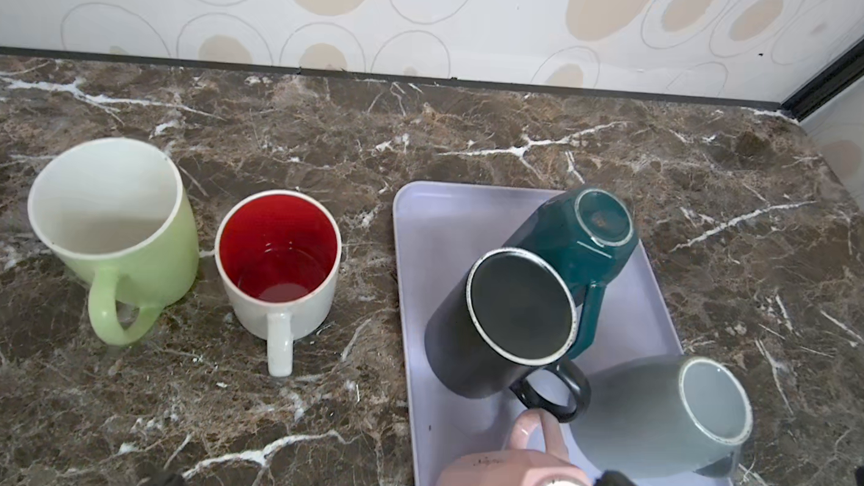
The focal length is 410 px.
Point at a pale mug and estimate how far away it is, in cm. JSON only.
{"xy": [276, 243], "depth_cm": 34.5}
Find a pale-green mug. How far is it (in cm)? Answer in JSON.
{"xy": [109, 210], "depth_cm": 29.7}
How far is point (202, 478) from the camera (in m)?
0.282
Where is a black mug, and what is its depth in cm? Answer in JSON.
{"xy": [500, 330], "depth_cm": 26.3}
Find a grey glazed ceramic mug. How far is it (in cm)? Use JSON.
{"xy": [667, 419], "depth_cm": 26.2}
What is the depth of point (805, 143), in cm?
59.7
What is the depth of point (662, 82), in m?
0.603
